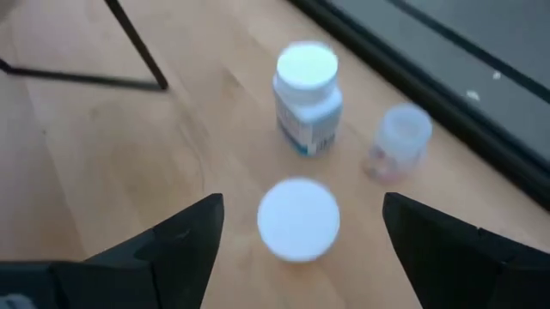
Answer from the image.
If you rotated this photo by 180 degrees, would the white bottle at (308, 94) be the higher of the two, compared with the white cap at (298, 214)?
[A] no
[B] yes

A

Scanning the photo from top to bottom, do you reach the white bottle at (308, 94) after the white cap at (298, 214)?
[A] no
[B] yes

A

